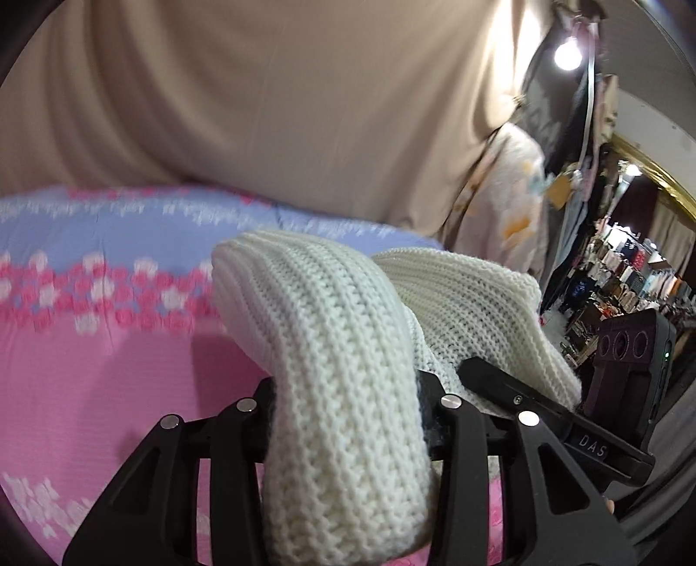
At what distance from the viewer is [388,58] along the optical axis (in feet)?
1.339

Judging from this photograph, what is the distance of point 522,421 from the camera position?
62mm

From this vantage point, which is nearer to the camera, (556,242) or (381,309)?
(381,309)

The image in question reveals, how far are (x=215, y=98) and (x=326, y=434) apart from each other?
513 mm

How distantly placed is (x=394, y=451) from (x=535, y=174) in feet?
2.849

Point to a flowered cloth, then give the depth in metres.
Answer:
(509, 204), 0.654 metres

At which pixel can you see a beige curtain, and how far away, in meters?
[283, 109], 0.416 meters

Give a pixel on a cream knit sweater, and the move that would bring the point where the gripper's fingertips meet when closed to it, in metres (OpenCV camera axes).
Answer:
[339,349], offset (-0.002, -0.015, -0.049)

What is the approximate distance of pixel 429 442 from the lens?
0.069m

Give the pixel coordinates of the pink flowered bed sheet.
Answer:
(109, 371)

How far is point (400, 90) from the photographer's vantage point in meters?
0.477

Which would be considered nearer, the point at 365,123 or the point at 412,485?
the point at 412,485

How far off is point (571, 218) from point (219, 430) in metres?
1.026

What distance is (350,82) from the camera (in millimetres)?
421

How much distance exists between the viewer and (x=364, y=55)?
385 millimetres

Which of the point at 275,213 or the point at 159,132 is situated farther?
the point at 275,213

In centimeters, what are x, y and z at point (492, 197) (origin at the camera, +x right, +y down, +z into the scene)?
(43.6, -26.0, 68.5)

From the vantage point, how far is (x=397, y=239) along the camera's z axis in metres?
0.661

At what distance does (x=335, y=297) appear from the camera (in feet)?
0.314

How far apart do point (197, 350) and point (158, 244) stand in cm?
19.8

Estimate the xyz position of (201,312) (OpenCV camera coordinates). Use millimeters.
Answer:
(-184, 35, 302)
